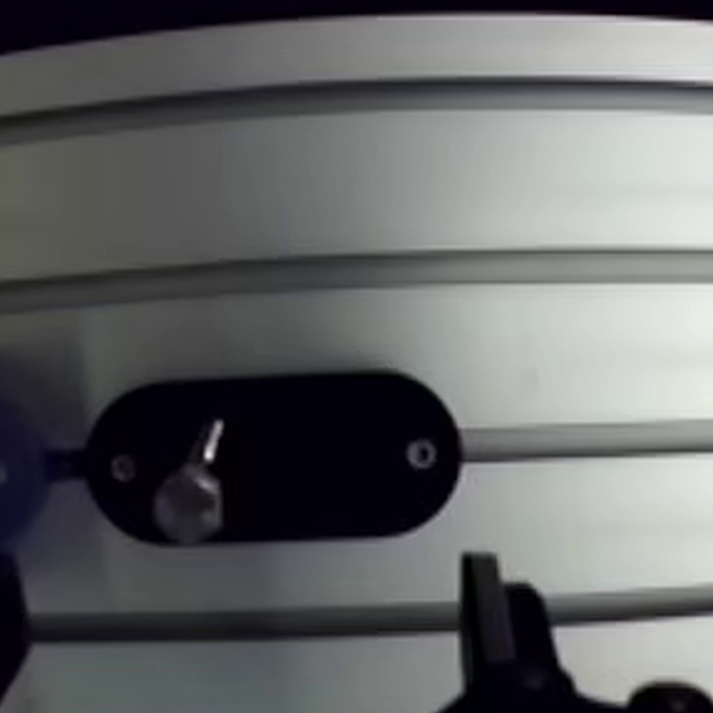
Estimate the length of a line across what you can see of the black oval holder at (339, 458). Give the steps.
Physical size ≈ 10.6 cm
Edges: (78, 466), (460, 451)
Apparent size = √((460 − 78)² + (466 − 451)²) = 382 px
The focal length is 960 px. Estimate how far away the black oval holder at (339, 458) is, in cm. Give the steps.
Depth = focal length × physical size / apparent size = 960 × 10.6 / 382 = 26.6 cm
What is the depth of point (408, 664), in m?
0.28
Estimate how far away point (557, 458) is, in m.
0.27
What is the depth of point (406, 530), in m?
0.26
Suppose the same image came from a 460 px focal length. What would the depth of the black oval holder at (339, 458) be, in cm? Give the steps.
Depth = focal length × physical size / apparent size = 460 × 10.6 / 382 = 12.8 cm
